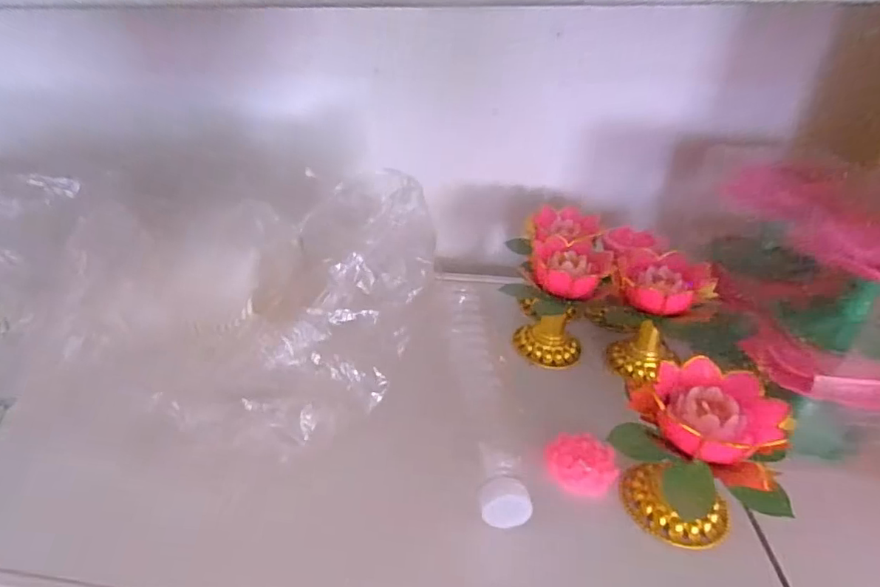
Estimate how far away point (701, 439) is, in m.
0.28
